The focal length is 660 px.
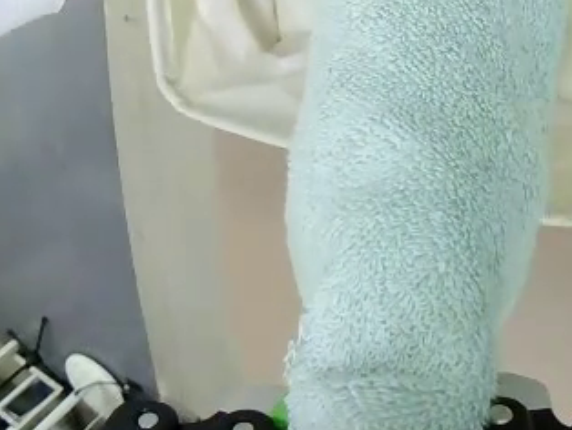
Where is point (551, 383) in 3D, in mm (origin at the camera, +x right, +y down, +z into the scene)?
(219, 146, 515)

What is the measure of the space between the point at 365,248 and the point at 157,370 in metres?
2.676

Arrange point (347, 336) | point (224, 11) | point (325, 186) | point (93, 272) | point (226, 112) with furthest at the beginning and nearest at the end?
1. point (93, 272)
2. point (224, 11)
3. point (226, 112)
4. point (325, 186)
5. point (347, 336)

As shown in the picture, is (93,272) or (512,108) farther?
(93,272)

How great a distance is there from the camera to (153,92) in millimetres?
1855

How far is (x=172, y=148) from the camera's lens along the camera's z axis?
1.925m

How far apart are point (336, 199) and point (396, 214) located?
0.043 ft

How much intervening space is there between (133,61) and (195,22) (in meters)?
1.493

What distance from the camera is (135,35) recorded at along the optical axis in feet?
5.853

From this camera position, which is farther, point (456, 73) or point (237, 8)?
point (237, 8)

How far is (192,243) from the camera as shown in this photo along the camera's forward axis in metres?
2.095

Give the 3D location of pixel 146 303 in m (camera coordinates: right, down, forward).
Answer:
(-0.525, 0.331, 2.429)

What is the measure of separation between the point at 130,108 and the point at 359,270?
75.43 inches

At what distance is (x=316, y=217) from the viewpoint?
0.417ft

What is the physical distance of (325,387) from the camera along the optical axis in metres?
0.103

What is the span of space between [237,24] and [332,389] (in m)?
0.371

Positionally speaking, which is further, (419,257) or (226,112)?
(226,112)

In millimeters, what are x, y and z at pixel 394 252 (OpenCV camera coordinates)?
(19, 7, 113)

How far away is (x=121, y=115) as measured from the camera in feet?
6.490

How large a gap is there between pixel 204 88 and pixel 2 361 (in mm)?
3359

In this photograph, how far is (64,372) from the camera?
10.441 ft

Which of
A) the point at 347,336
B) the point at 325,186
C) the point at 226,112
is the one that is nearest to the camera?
the point at 347,336

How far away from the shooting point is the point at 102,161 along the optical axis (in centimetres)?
215.1
